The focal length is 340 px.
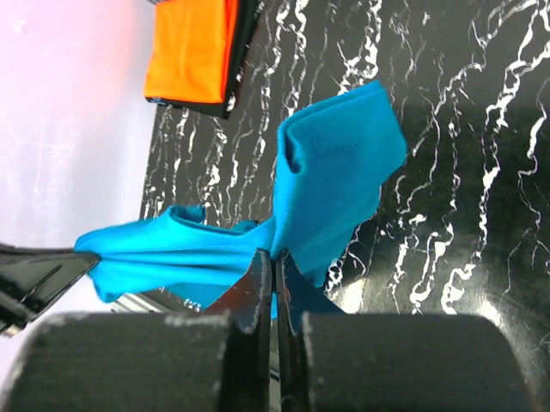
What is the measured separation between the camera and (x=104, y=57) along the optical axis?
73.4 centimetres

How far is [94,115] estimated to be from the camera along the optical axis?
744mm

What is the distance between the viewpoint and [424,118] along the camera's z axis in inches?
18.53

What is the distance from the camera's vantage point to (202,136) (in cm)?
72.1

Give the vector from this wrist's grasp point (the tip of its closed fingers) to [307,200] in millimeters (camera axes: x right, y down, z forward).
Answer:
(15, -24, 7)

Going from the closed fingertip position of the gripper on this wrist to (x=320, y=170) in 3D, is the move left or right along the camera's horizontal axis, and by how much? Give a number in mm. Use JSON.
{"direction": "right", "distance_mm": 21}

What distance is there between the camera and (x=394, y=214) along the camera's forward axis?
0.489 metres

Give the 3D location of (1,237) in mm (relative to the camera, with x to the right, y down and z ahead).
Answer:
(-548, 55, 657)

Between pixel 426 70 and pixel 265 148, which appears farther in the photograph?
pixel 265 148

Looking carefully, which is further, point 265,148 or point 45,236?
point 45,236

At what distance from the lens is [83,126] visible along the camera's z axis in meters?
0.733

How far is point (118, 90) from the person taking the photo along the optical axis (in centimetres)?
77.4

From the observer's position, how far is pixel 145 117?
2.762 ft

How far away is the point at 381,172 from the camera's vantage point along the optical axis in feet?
0.528

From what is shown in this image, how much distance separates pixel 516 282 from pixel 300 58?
47.3 centimetres

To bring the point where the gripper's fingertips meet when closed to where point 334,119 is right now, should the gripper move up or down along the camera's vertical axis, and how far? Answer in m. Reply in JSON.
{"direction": "up", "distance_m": 0.059}

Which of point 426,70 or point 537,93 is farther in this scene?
point 426,70

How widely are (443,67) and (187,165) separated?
0.523 metres

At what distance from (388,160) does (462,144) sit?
0.350 metres

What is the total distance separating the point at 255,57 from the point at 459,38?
35.5 centimetres

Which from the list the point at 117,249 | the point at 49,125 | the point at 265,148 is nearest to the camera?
the point at 117,249

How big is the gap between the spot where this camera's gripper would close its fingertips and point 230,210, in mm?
527

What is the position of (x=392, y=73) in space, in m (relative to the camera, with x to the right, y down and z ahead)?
(0.170, -0.203, 0.498)

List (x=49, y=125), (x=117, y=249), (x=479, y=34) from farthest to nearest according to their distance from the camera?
(x=49, y=125), (x=479, y=34), (x=117, y=249)

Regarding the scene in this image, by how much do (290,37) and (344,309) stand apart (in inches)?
18.92

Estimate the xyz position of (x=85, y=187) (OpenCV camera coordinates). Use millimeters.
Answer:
(-442, -51, 765)

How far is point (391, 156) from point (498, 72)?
1.249 feet
